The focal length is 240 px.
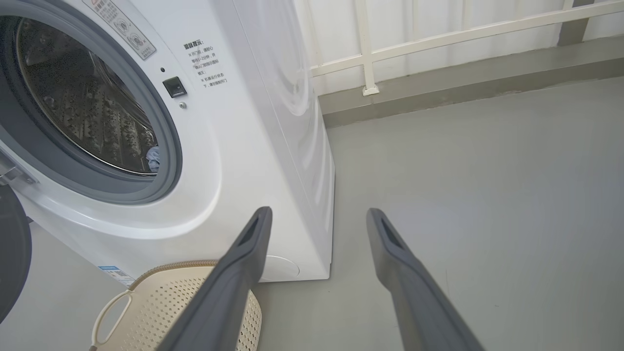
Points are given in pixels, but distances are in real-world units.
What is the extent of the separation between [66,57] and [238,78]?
545mm

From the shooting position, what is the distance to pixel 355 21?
84.9cm

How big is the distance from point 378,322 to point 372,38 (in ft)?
3.028

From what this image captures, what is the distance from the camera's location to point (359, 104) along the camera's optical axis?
914 millimetres

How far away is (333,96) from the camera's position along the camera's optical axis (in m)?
1.032

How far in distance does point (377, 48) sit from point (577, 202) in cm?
76.9

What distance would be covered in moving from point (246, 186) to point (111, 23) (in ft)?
0.756

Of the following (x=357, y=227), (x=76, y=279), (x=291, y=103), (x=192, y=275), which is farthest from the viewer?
(x=76, y=279)

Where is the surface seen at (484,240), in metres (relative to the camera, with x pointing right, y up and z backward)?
(0.342, -0.133, -0.466)

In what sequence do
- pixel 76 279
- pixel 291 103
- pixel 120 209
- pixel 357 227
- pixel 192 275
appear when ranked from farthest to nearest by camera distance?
pixel 76 279 → pixel 357 227 → pixel 192 275 → pixel 120 209 → pixel 291 103

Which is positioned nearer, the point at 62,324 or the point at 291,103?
the point at 291,103

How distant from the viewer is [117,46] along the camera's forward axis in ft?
0.835

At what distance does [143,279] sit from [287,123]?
0.451 meters

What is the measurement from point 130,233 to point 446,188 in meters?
0.708

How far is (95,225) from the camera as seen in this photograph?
0.457 metres

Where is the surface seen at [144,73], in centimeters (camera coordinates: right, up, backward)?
(-19.5, 11.7, -27.2)

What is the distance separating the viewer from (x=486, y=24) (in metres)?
0.836

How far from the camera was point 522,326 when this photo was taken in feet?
1.129

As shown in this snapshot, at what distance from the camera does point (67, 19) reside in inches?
9.26

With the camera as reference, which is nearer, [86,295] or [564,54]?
[86,295]

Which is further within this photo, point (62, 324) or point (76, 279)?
point (76, 279)

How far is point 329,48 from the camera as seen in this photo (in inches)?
36.06

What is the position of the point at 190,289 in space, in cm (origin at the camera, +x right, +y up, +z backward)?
(-27.0, -25.8, -52.4)
